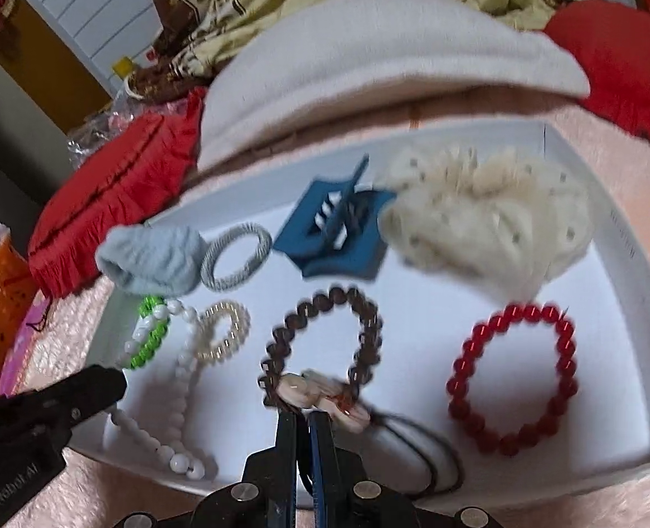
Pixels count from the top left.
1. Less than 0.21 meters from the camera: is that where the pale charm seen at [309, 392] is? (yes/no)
yes
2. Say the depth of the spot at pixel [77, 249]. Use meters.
0.306 meters
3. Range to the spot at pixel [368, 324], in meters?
0.162 meters
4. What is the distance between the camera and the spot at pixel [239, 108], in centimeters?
30.4 centimeters
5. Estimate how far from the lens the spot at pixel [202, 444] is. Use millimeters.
155 millimeters
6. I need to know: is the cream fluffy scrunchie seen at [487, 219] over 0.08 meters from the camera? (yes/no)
yes
